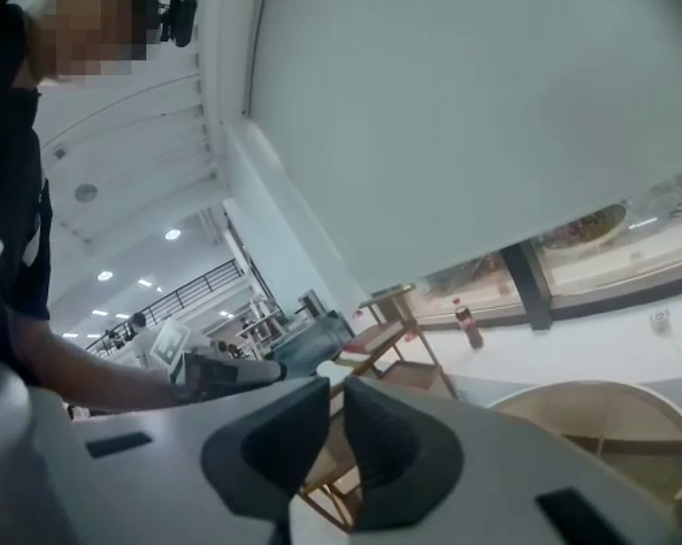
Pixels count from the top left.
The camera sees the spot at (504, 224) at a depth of 50.5 centimetres.
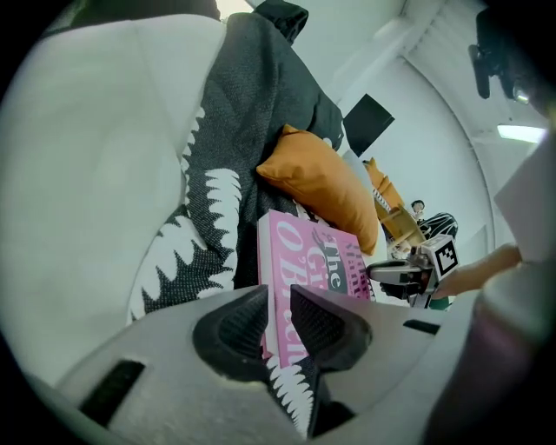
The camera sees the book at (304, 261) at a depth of 12.8 centimetres.
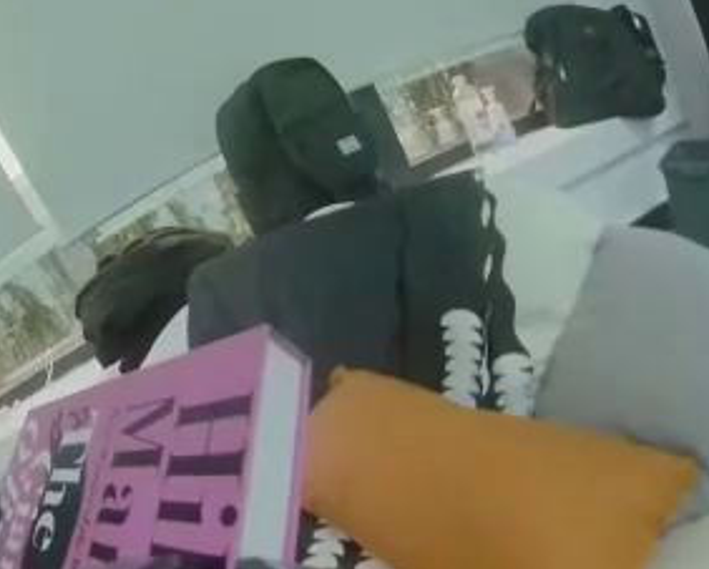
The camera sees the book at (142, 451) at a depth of 11.6 centimetres.
